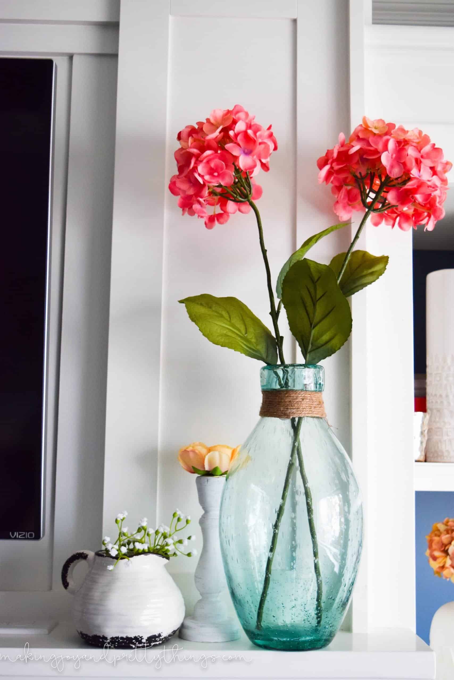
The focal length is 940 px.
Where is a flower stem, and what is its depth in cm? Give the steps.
Location: (278, 526)
Edge pixels: (258, 628), (301, 418)
Size in the image = √((301 - 258)² + (628 - 418)²) = 214 px
Real size ≈ 26.7 cm
Distance = focal length × real size / size in the image = 940 × 26.7 / 214 = 117.3 cm
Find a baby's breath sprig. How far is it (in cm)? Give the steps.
Location: (148, 539)
Edge pixels: (103, 546), (194, 536)
Size in the image = √((194 - 103)² + (546 - 536)²) = 92 px
Real size ≈ 12.0 cm
Distance = focal length × real size / size in the image = 940 × 12.0 / 92 = 122.6 cm
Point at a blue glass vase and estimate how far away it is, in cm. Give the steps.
Location: (291, 517)
Edge pixels: (289, 648), (293, 364)
Size in the image = √((293 - 289)² + (648 - 364)²) = 284 px
Real size ≈ 35.6 cm
Distance = focal length × real size / size in the image = 940 × 35.6 / 284 = 117.8 cm
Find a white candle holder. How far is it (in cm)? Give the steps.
Location: (209, 573)
Edge pixels: (209, 476), (209, 641)
Size in the image = 641 - 476 = 165 px
Real size ≈ 22.0 cm
Distance = focal length × real size / size in the image = 940 × 22.0 / 165 = 125.3 cm
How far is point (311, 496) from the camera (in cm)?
117.2
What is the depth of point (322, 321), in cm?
119.6
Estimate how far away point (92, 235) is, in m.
1.422
